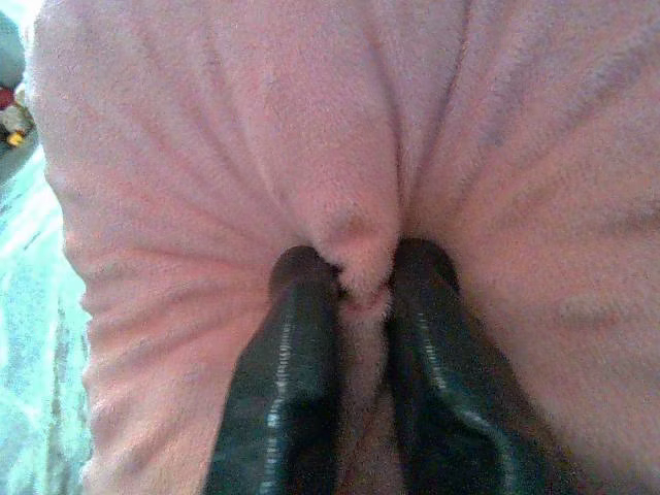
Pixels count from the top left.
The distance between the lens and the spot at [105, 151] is 107 mm.
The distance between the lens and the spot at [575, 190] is 74 mm.
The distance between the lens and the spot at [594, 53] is 68 mm.
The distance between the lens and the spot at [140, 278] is 112 mm.
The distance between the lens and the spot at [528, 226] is 80 mm.
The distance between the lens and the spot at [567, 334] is 74 mm.
